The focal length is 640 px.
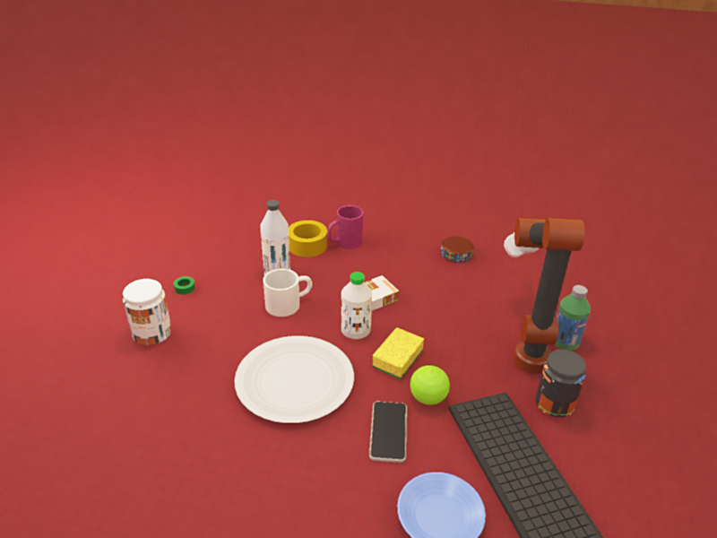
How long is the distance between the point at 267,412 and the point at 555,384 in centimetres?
56.4

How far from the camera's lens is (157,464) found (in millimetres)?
1172

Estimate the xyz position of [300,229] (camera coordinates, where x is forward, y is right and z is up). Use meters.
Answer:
(1.763, -0.160, 0.110)

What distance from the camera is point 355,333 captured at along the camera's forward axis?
1.447m

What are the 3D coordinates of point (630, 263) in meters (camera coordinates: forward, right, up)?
(1.724, 0.735, 0.016)

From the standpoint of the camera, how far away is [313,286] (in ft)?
5.285

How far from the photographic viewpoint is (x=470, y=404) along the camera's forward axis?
128.4cm

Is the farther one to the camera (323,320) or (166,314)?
(323,320)

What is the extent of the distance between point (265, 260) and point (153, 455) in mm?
571

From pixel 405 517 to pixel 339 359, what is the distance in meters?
0.400

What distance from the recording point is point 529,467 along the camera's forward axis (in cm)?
116.5

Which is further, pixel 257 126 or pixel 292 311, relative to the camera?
pixel 257 126

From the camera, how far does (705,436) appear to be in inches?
49.38

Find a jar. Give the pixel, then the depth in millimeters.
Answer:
(147, 312), 1366 millimeters

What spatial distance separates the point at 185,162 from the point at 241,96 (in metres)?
0.606

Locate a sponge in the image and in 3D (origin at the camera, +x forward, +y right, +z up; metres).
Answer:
(398, 353), at (1.369, 0.086, -0.182)

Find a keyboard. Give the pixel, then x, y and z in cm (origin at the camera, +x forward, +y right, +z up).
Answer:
(521,471), at (115.9, 29.5, -36.7)

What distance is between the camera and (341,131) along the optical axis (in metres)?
2.366

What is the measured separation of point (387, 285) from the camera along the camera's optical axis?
157.1 cm

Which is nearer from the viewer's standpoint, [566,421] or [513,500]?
[513,500]
